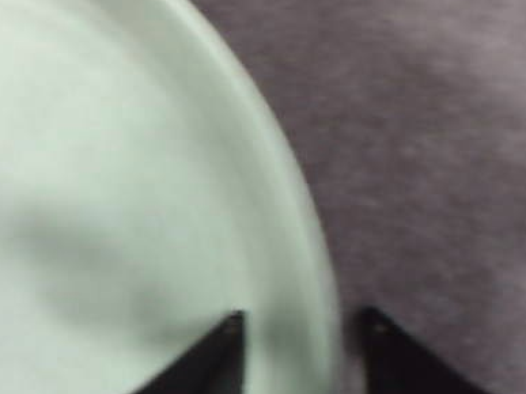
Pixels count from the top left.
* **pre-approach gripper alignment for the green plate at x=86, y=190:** left by 0.048 m, up by 0.027 m
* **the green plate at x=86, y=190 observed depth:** 0.135 m
